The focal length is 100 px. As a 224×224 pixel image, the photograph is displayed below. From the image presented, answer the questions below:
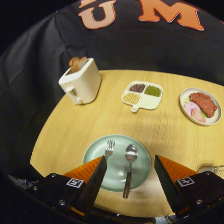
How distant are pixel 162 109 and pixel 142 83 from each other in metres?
0.205

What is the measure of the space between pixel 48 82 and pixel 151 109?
3.181 feet

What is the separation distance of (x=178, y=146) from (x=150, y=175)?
138 millimetres

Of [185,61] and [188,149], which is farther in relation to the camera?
[185,61]

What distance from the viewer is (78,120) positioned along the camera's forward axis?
432 mm

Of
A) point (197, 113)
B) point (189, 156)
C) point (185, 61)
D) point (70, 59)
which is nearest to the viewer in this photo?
point (189, 156)

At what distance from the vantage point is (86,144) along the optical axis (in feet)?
1.144

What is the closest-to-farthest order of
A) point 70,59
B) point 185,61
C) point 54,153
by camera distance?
point 54,153
point 185,61
point 70,59

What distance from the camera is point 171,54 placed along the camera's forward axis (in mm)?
436

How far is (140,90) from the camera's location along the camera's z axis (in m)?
0.444

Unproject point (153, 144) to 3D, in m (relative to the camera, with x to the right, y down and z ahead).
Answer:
(0.128, 0.119, 0.288)

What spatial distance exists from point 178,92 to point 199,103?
127mm

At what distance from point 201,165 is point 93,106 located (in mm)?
512

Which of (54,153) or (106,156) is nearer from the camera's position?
(106,156)

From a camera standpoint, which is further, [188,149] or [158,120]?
[158,120]

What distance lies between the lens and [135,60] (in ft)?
2.005

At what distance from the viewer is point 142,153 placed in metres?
0.266

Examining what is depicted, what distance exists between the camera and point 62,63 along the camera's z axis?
0.770 m

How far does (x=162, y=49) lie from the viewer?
0.442m

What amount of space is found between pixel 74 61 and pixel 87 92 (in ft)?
0.590

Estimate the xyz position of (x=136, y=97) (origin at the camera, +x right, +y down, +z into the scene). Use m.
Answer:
(0.103, -0.069, 0.417)

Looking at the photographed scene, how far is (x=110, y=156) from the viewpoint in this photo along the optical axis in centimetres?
29.0

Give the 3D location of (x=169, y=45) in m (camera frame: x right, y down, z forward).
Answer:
(0.300, -0.451, 0.388)
